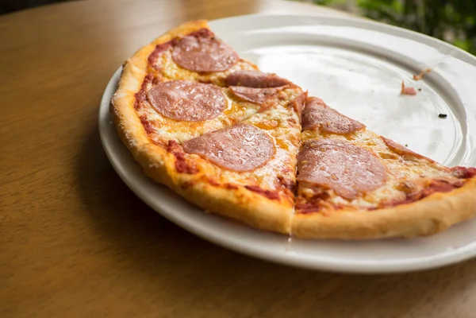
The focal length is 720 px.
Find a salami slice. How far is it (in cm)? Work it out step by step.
Location: (234, 147)
Opposite edges: (183, 145), (274, 149)
Size in pixels = sqrt((274 - 183)**2 + (149 - 145)**2) = 91 px
Actual size ~ 6.3 cm
Distance = focal length * actual size / size in pixels = 720 * 6.3 / 91 = 49.8 cm
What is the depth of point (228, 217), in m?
0.44
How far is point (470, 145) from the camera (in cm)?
53.4
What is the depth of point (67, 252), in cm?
44.1
